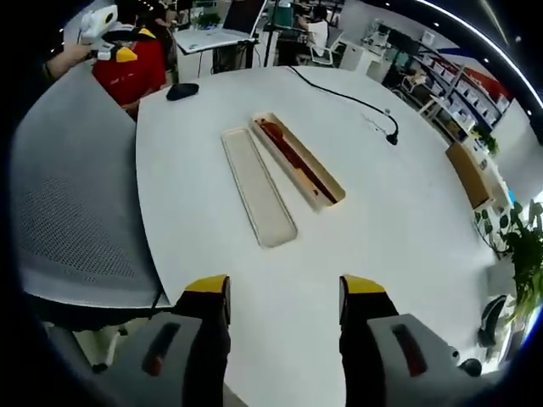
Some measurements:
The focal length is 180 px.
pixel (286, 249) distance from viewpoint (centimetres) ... 23.1
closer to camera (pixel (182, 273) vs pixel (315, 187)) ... pixel (182, 273)
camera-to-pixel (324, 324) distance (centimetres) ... 18.3
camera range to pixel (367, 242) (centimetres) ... 25.3
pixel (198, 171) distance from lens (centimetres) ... 27.5
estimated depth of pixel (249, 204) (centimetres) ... 25.7
